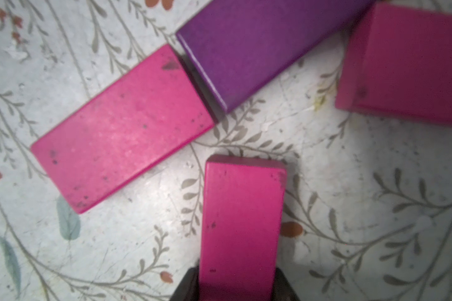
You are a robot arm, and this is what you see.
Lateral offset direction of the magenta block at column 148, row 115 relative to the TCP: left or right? left
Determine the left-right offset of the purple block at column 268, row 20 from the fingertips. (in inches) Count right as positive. +0.4
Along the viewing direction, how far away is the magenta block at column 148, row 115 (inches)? 2.7
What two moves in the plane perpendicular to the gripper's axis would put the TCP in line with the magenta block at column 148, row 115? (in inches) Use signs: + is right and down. -1.2, -2.7
